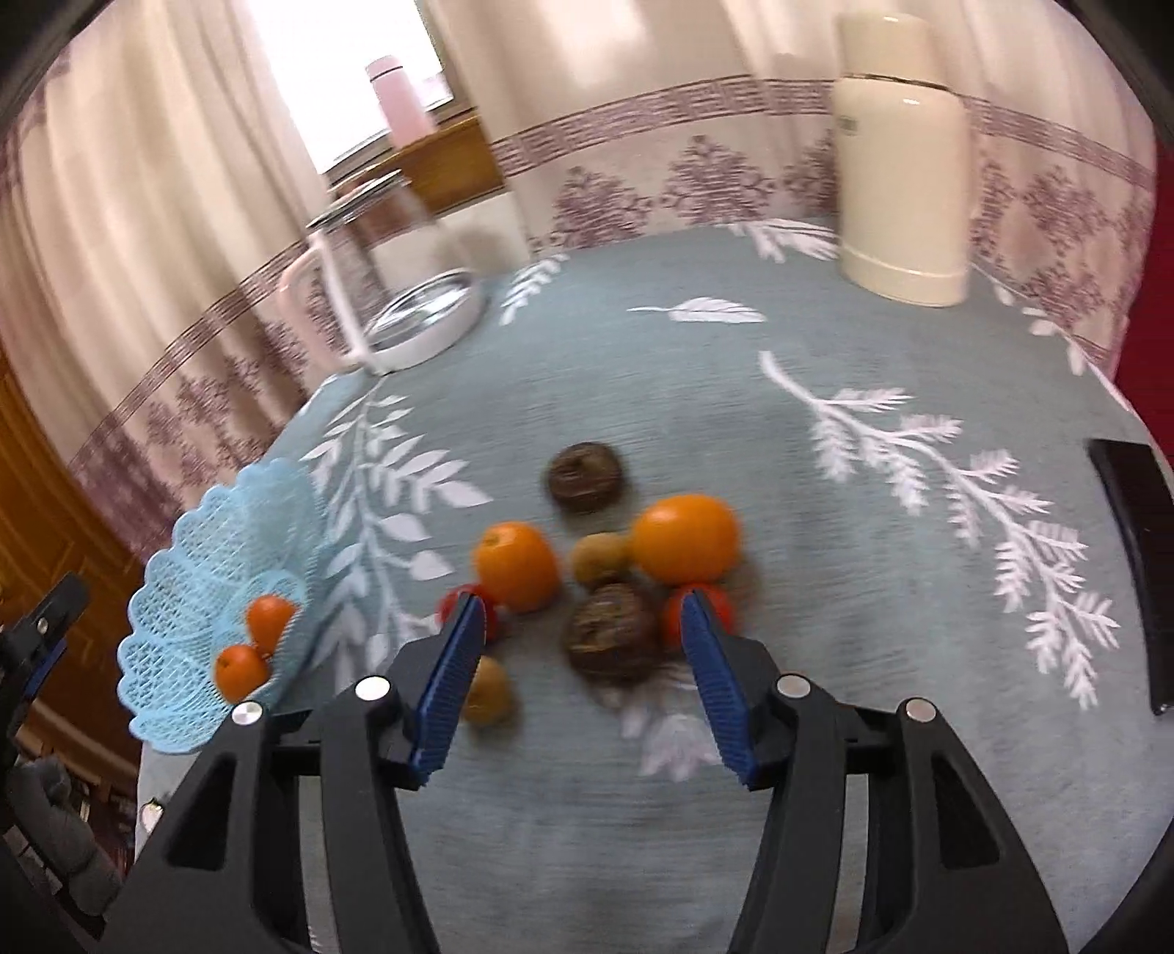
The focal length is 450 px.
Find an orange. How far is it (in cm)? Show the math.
Location: (687, 538)
Edges: (631, 545), (739, 533)
Apparent span = sqrt((739 - 631)**2 + (545 - 533)**2) = 109 px
Real span ~ 4.3 cm
Distance from the camera = focal length * real span / apparent span = 450 * 4.3 / 109 = 17.8 cm
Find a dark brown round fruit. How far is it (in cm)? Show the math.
Location: (585, 475)
Edges: (550, 495), (619, 460)
Apparent span = sqrt((619 - 550)**2 + (495 - 460)**2) = 77 px
Real span ~ 3.8 cm
Distance from the camera = focal length * real span / apparent span = 450 * 3.8 / 77 = 22.2 cm
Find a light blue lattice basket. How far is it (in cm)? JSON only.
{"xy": [254, 538], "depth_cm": 27.4}
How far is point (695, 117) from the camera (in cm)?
38.0
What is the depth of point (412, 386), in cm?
38.3
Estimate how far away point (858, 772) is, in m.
0.06
